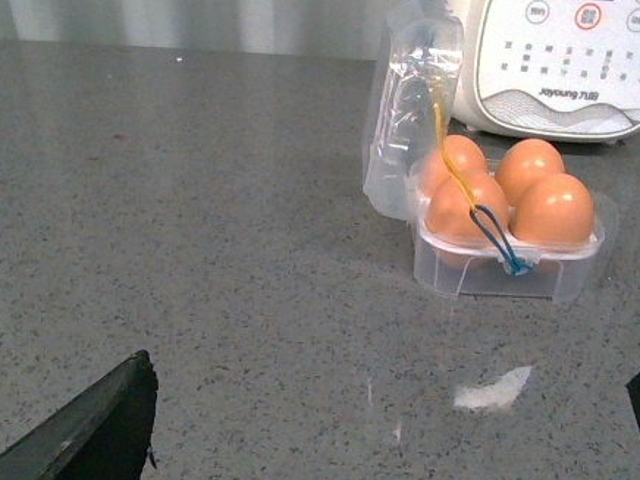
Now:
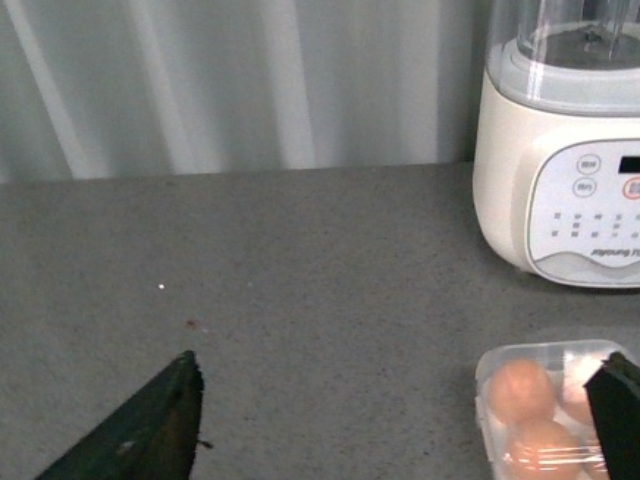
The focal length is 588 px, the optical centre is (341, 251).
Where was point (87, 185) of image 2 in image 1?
[30, 44]
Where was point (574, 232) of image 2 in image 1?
[524, 66]
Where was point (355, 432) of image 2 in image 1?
[277, 218]
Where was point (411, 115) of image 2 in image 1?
[375, 3]
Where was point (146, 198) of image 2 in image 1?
[92, 59]
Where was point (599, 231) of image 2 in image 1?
[549, 66]
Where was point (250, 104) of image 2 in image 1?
out of view
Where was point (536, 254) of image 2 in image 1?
[484, 91]
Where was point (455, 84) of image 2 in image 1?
out of view
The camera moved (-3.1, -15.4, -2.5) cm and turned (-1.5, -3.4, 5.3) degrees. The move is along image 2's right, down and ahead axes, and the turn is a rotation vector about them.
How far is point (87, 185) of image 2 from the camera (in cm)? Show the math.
Same point in image 1: (30, 44)
Lens distortion: small
With the camera's turn undone = (30, 44) rotated by (1.5, 3.4, -5.3) degrees = (53, 61)
Shift in y = 61 - 185 = -124 px
Pixels from centre = 61 - 251 = -190 px
Depth = (focal length · move down - pixels from centre · move ahead) / shift = (588 · (-15.4) - (-190) · (-2.5)) / (-124) = (-9055.2 - 475) / (-124) = -9530.2 / (-124) = 76.9 cm
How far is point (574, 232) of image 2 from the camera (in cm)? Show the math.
Same point in image 1: (524, 66)
Lens distortion: small
With the camera's turn undone = (524, 66) rotated by (1.5, 3.4, -5.3) degrees = (546, 27)
Shift in y = 27 - 232 = -205 px
Pixels from centre = 27 - 251 = -224 px
Depth = (focal length · move down - pixels from centre · move ahead) / shift = (588 · (-15.4) - (-224) · (-2.5)) / (-205) = (-9055.2 - 560) / (-205) = -9615.2 / (-205) = 46.9 cm
